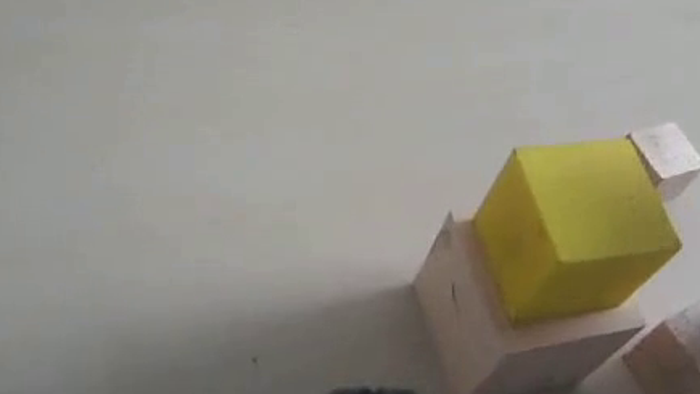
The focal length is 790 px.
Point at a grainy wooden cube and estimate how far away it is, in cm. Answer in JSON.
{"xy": [491, 361], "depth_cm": 38.1}
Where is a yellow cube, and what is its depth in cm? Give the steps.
Location: (573, 225)
Endpoints: (486, 255), (658, 195)
Apparent size = sqrt((658 - 486)^2 + (255 - 195)^2) = 182 px
Real size ≈ 8.2 cm
Depth = focal length * real size / apparent size = 790 * 8.2 / 182 = 35.6 cm
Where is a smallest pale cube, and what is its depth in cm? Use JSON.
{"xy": [676, 365], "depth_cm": 43.1}
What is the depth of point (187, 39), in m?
0.532
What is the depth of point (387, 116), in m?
0.532
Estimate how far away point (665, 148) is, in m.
0.514
